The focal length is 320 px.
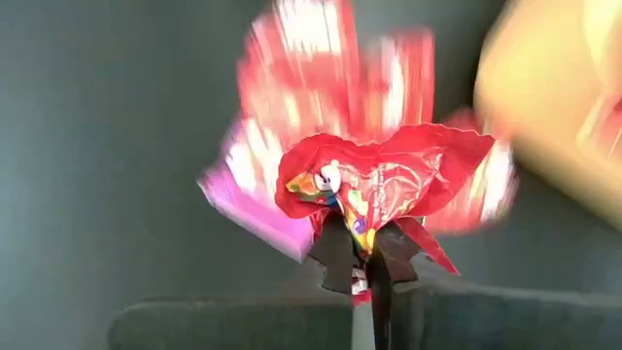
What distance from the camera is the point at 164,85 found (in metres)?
0.22

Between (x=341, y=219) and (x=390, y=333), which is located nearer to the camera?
(x=390, y=333)

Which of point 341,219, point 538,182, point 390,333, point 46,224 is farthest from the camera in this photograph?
point 538,182

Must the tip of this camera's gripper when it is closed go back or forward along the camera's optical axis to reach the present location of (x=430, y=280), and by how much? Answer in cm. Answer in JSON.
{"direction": "back", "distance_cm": 4.6}

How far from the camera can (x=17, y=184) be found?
8.23 inches

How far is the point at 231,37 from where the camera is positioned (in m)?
0.23

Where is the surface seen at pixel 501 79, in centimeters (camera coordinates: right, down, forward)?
(13.1, -6.9, 22.2)

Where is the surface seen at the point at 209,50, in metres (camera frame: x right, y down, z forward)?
(-0.076, -0.091, 0.225)

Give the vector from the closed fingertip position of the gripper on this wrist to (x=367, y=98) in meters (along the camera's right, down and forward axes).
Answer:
(0.024, -0.071, 0.104)

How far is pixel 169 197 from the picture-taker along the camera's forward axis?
216mm

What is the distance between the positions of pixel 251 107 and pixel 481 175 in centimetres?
16.4

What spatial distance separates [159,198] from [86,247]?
58 millimetres

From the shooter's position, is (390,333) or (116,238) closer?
(390,333)

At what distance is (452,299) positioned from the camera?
4.1cm

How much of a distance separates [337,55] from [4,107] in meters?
0.23

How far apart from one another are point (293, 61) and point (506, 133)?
0.534ft

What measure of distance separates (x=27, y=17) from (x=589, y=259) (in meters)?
0.44

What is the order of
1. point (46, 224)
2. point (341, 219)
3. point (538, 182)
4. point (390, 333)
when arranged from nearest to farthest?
point (390, 333) < point (341, 219) < point (46, 224) < point (538, 182)

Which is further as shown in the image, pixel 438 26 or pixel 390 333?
pixel 438 26

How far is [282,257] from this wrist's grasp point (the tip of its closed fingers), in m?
0.12

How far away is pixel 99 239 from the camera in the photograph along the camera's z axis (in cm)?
21.0

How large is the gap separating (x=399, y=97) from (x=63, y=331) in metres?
0.27

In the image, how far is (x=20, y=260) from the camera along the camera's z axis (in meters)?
0.21

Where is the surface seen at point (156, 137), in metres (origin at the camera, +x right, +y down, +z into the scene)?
(-0.110, -0.027, 0.218)

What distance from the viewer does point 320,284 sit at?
2.45 inches

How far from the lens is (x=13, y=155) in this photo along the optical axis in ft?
0.69

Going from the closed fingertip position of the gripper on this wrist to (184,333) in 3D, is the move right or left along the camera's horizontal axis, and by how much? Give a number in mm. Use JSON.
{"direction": "left", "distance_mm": 26}
